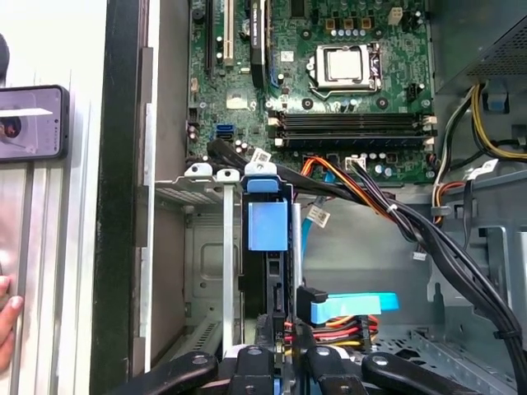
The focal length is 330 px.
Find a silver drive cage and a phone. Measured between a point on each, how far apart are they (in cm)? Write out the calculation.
Silver drive cage: at (207, 246), depth ≈ 32.9 cm
Phone: at (33, 124), depth ≈ 33.5 cm
Offset across the image ≈ 22.1 cm
Depth offset = 33.5 − 32.9 = 0.6 cm
Straight-line distance = √(offset across the image² + depth offset²) = √(22.1² + 0.6²) = 22.1 cm
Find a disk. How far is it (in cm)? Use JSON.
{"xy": [268, 224], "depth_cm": 17.6}
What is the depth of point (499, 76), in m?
0.297
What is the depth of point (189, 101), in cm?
32.9
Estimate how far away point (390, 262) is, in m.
0.328
